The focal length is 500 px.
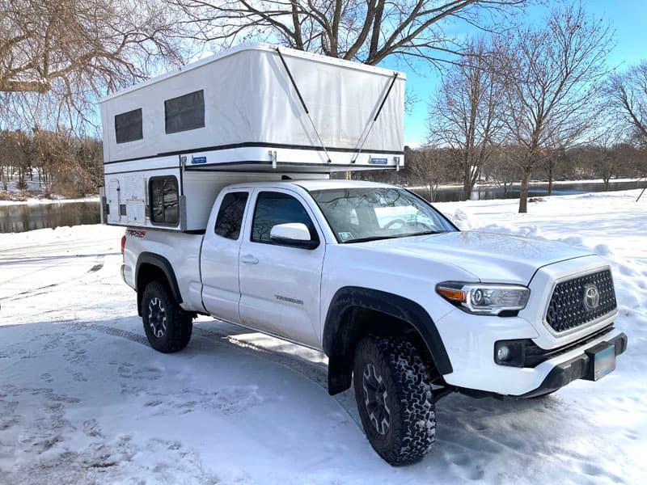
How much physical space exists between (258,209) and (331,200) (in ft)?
2.49

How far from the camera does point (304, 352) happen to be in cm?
546

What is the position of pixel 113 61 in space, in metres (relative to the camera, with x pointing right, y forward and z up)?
(-5.51, 13.12, 4.77)

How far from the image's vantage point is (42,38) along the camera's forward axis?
10.2 meters

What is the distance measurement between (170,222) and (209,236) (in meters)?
0.62

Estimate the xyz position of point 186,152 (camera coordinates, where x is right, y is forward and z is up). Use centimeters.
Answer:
(-140, 509, 92)

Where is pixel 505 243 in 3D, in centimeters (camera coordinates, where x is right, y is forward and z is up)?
(133, 365, -1)

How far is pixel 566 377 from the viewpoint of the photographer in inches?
113

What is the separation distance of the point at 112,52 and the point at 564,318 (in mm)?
13279

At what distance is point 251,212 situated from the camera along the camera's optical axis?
4594 mm

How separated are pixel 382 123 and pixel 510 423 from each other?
3291mm

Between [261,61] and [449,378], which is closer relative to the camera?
[449,378]

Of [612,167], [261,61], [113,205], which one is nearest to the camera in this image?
[261,61]

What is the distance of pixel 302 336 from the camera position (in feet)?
13.0

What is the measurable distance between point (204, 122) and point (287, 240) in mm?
1779

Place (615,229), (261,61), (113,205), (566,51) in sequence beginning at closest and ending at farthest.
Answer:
1. (261,61)
2. (113,205)
3. (615,229)
4. (566,51)

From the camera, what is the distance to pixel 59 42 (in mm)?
10195

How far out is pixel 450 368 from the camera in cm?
288

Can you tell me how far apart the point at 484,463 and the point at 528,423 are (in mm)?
717

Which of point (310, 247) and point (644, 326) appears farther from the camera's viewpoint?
point (644, 326)

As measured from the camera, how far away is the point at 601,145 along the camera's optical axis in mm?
39250

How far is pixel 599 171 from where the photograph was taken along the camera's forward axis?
7538 centimetres
